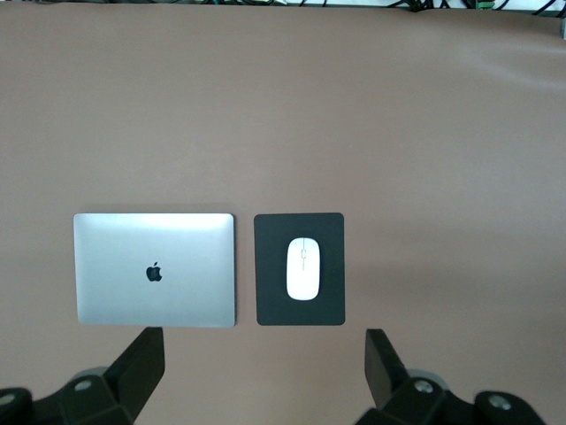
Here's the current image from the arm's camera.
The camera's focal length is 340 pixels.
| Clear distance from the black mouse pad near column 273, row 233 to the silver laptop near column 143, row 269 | 3.8 centimeters |
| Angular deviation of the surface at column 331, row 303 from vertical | 89 degrees |
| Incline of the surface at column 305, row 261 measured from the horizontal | 2 degrees |
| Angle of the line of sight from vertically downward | 4 degrees |
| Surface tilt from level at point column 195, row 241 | 1 degree |
